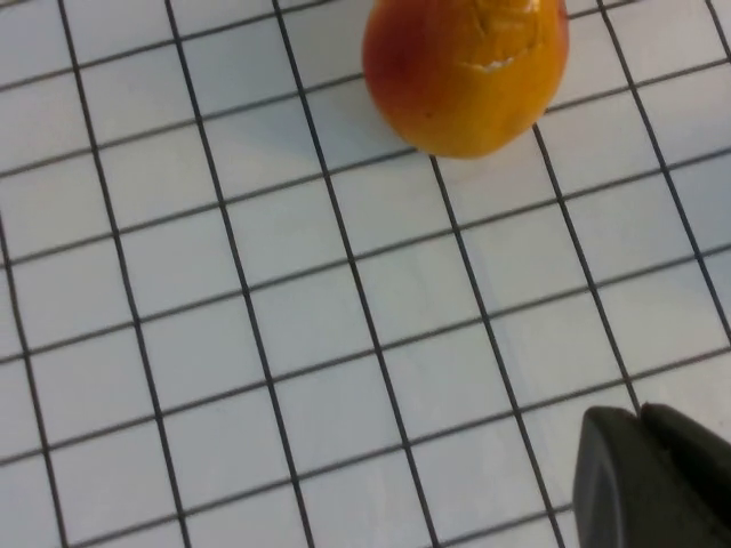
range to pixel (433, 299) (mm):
332
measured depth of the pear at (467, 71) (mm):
280
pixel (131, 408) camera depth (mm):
322
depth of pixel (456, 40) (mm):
274
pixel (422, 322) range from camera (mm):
329
